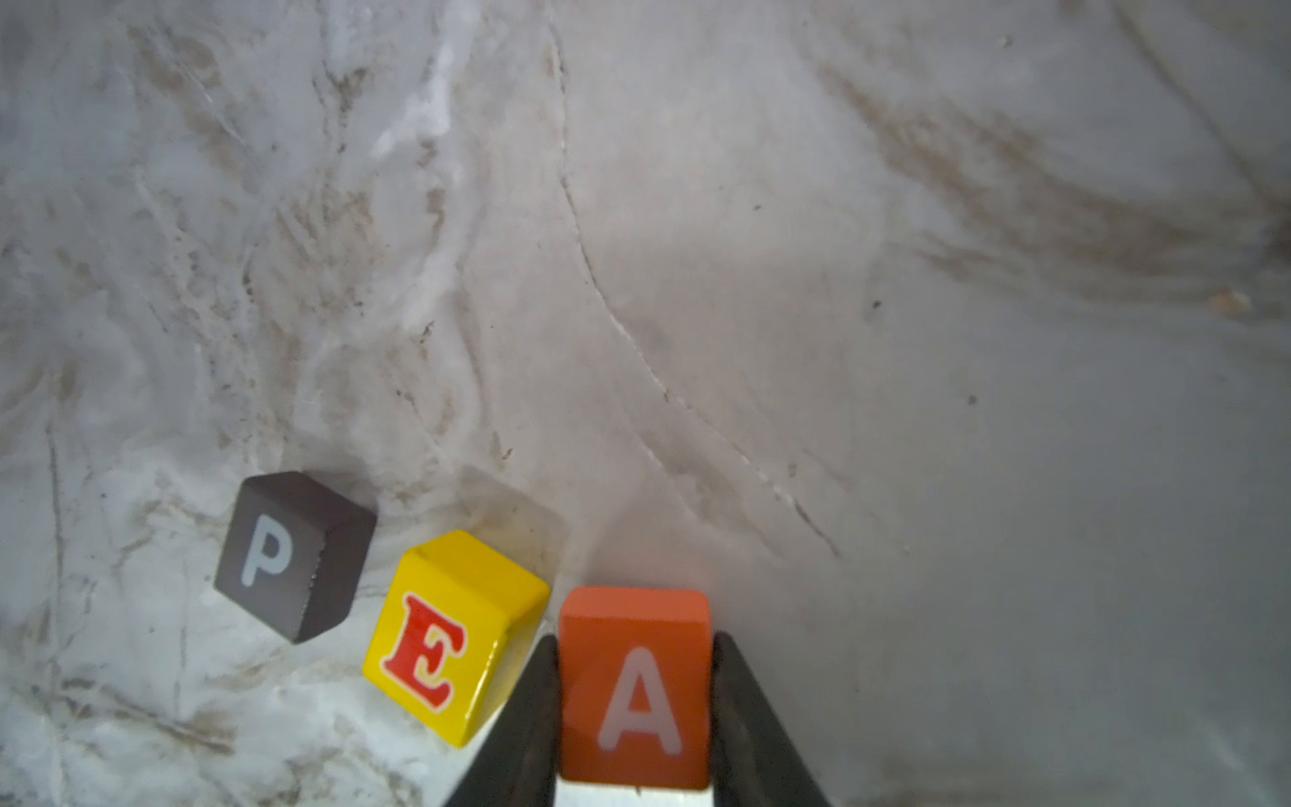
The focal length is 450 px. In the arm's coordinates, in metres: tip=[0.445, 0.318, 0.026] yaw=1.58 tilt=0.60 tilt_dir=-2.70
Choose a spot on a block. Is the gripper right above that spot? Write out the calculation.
Block: at (637, 693)
Going straight down, the gripper lands at: (638, 658)
Gap right in the image ≈ 0.002 m
Gap up in the image ≈ -0.001 m
Image right, in the arm's axes = (cos(yaw), sin(yaw)) = (cos(1.58), sin(1.58)) = (-0.009, 1.000)
Image up, in the arm's axes = (-sin(yaw), cos(yaw)) = (-1.000, -0.009)
Move = gap right * image right + gap up * image up = 0.002 * (-0.009, 1.000) + (-0.001) * (-1.000, -0.009) = (0.001, 0.002) m
Goal = tip + move = (0.445, 0.318) + (0.001, 0.002) = (0.446, 0.320) m
Length of the move = sqrt(0.001^2 + 0.002^2) = 0.002 m
Lined up (within 0.02 m)? 0.002 < 0.02, so yes
